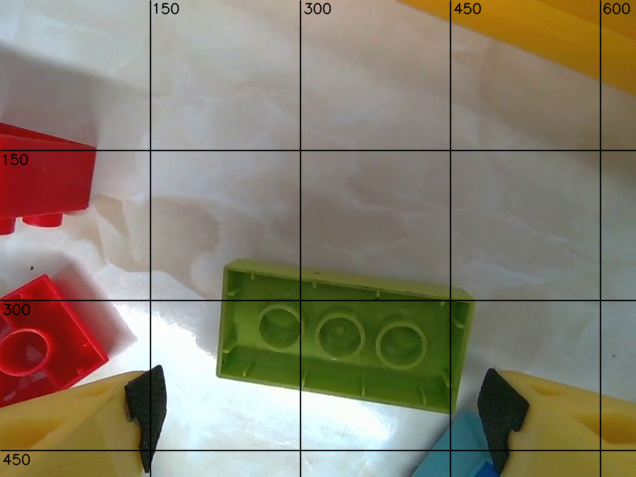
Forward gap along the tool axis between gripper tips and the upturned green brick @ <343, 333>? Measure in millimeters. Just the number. 18
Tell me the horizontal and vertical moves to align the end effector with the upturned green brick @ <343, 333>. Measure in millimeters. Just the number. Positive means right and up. [+6, +2]
